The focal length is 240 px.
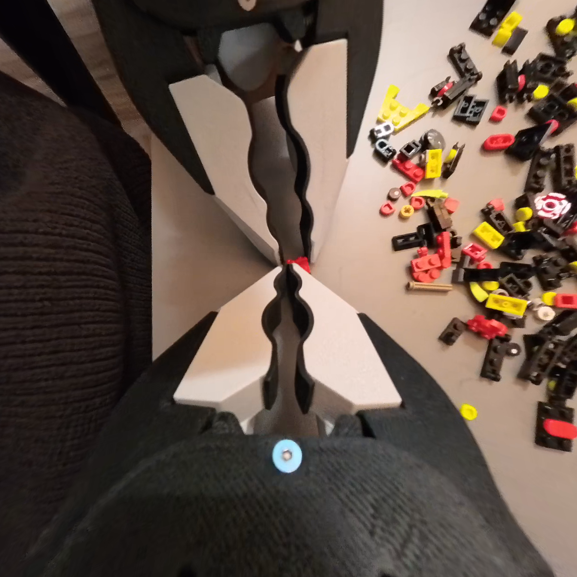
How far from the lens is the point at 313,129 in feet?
0.336

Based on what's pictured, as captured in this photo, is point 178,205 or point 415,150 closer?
point 415,150

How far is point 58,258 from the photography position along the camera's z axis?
11.8cm

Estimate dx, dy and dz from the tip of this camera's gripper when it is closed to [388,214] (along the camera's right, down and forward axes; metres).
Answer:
(0.066, -0.034, 0.007)

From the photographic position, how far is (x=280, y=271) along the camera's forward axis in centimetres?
12.3

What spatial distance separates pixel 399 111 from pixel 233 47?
0.119 metres

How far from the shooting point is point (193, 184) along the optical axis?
0.177m

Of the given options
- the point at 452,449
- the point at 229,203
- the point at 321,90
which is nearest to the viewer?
the point at 452,449

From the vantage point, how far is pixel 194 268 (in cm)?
17.0

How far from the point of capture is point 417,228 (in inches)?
6.15

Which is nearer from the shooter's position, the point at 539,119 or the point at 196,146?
the point at 196,146

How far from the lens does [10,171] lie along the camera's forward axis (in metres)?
0.127

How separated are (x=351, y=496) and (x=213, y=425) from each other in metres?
0.033

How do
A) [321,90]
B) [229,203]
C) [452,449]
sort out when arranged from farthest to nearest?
[229,203]
[321,90]
[452,449]

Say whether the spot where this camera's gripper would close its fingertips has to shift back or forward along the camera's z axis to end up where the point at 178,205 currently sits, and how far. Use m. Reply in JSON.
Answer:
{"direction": "forward", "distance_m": 0.023}

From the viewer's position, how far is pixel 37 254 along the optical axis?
11.3cm

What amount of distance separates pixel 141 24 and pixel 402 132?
154 mm

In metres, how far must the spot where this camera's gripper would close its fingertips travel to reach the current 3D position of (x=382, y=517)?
0.124

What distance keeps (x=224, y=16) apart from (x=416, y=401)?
126 mm

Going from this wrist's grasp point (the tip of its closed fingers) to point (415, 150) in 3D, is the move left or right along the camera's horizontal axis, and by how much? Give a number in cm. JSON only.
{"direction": "right", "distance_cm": 8.0}

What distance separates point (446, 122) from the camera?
162 mm

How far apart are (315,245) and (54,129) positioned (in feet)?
0.601

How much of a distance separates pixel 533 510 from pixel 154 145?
33.5cm

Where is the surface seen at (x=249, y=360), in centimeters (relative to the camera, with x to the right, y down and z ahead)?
(-1.2, 2.2, 7.5)

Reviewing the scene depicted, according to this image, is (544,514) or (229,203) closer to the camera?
(229,203)

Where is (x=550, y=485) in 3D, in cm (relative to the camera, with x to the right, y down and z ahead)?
(14.7, 11.1, 13.6)

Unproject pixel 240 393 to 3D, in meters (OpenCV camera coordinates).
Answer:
(-0.013, 0.029, 0.066)
